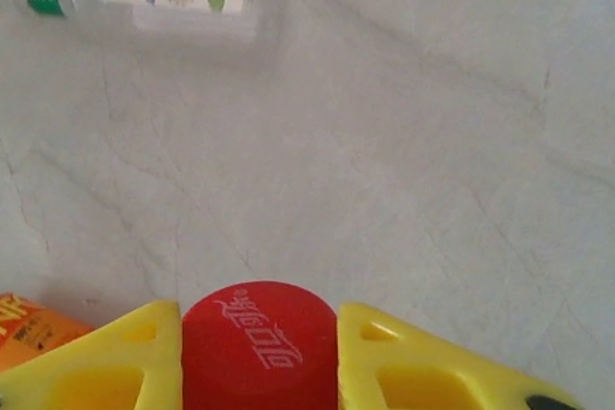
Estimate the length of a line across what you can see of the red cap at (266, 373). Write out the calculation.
Actual size: about 1.9 cm
Edges: (184, 373), (335, 373)
Apparent size = 335 - 184 = 151 px
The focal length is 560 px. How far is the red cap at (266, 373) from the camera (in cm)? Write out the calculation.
Distance from the camera = focal length * actual size / apparent size = 560 * 1.9 / 151 = 7.0 cm
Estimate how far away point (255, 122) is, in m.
0.316
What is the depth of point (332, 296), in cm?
29.7
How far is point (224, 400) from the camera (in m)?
0.071
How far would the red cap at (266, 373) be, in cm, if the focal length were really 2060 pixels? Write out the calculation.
Distance from the camera = focal length * actual size / apparent size = 2060 * 1.9 / 151 = 25.9 cm
